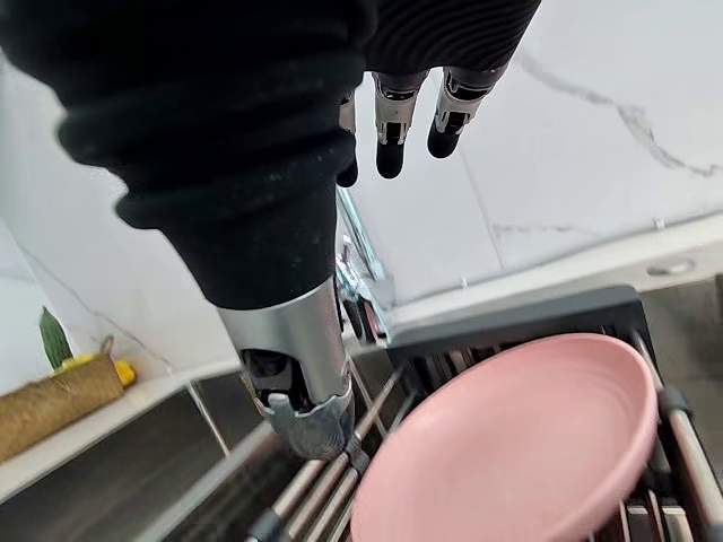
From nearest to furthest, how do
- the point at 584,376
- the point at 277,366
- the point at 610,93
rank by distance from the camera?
the point at 277,366
the point at 584,376
the point at 610,93

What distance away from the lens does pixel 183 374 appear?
0.77 m

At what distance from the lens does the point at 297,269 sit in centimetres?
6.3

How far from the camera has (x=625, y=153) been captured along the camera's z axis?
0.35m

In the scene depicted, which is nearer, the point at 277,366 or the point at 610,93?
the point at 277,366

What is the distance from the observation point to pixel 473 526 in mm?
192

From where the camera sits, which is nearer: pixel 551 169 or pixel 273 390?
pixel 273 390

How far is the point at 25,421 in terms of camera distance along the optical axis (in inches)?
25.78

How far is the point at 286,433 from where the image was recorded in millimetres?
78

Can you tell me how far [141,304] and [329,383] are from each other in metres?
0.86

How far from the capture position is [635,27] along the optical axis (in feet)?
1.08

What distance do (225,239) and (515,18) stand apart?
7.4cm

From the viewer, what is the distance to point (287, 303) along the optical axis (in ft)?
0.21

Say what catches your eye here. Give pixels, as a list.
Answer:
- plate [531, 453]

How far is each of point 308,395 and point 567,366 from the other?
23.1cm

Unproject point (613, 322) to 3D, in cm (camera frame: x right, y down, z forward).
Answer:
(21.4, 3.2, 28.0)

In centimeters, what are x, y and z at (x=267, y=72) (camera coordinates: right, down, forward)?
(-1.2, -2.8, 4.6)

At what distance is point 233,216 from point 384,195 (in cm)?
44.8
